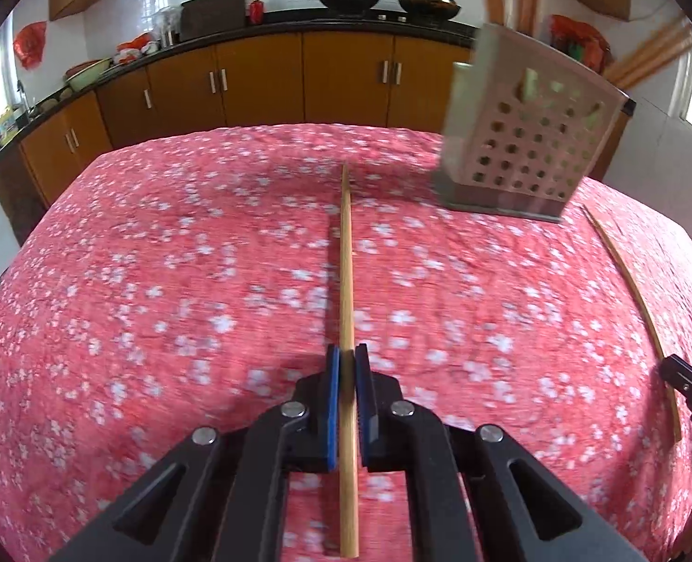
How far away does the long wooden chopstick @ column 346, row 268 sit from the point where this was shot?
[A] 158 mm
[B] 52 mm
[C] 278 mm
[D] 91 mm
A
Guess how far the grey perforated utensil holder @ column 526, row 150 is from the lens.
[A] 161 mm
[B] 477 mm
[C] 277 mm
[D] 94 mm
A
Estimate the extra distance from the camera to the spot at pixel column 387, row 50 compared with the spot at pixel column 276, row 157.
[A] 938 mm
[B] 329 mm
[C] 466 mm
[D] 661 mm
D
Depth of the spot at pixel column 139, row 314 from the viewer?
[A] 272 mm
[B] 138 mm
B
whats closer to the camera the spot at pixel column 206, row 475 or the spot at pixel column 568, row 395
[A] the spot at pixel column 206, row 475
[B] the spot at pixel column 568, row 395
A
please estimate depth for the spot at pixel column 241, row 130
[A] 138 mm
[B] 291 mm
B
